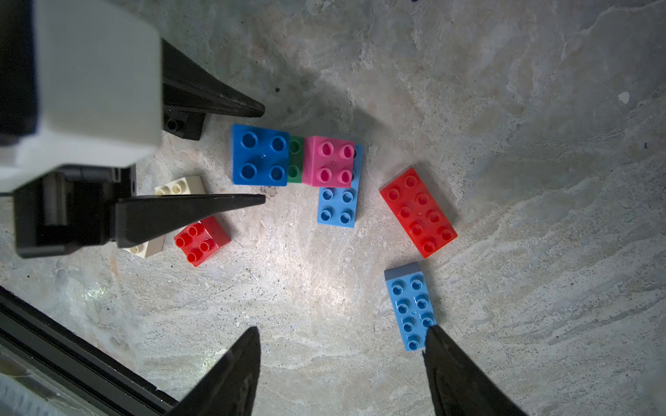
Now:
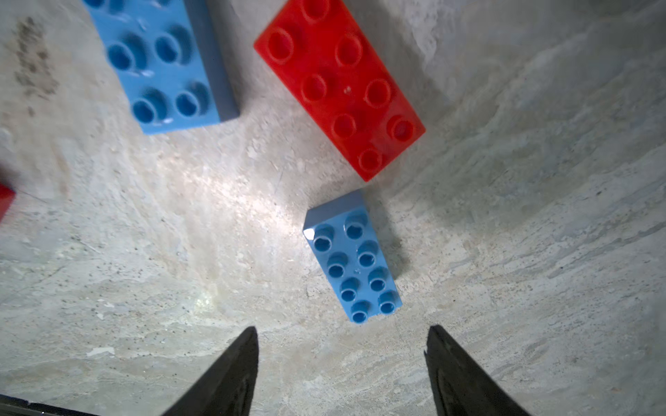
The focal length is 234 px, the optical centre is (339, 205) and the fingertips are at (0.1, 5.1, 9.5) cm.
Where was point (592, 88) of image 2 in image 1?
[552, 222]
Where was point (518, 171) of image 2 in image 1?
[515, 263]
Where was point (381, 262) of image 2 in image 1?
[430, 308]
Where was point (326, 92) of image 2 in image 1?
[409, 214]
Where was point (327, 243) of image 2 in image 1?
[400, 290]
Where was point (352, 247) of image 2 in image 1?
[413, 296]
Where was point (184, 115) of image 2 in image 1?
[342, 222]
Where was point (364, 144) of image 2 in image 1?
[426, 239]
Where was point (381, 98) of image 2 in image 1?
[436, 219]
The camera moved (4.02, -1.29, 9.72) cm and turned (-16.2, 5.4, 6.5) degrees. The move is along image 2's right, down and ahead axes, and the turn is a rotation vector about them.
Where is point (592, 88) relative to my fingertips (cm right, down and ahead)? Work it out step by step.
In image 1: (552, 222)
Lens distortion: small
Corrected for the turn = (552, 222) rotated by (16.2, -5.4, -6.5) degrees = (518, 134)
Shift in x = 518 - 592 = -74 px
Pixels from centre = 518 - 339 = 179 px
Depth = (focal length * move right - pixels from centre * move ahead) / shift = (234 * 4.02 - 179 * 9.72) / (-74) = (940.68 - 1739.88) / (-74) = -799.2 / (-74) = 10.8 cm
Right of the camera ~ 11.8 cm
Down from the camera ~ -5.0 cm
From the fingertips = (right, down, depth) - fingertips = (11.8, -5.0, 10.8) - (0.1, 5.1, 9.5) = (11.7, -10.1, 1.3) cm
Would the fingertips close on that exact spot? no
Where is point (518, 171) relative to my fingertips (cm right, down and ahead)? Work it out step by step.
In image 1: (515, 263)
Lens distortion: small
Corrected for the turn = (515, 263) rotated by (16.2, -5.4, -6.5) degrees = (481, 177)
Shift in x = 481 - 518 = -37 px
Pixels from centre = 481 - 339 = 142 px
Depth = (focal length * move right - pixels from centre * move ahead) / shift = (234 * 4.02 - 142 * 9.72) / (-37) = (940.68 - 1380.24) / (-37) = -439.56 / (-37) = 11.9 cm
Right of the camera = (x - centre x) * depth / focal length = (518 - 339) * 11.9 / 234 = 9.1 cm
Down from the camera = (y - centre y) * depth / focal length = (171 - 205) * 11.9 / 234 = -1.7 cm
From the fingertips = (right, down, depth) - fingertips = (9.1, -1.7, 11.9) - (0.1, 5.1, 9.5) = (9.0, -6.8, 2.4) cm
Would the fingertips close on that exact spot? no
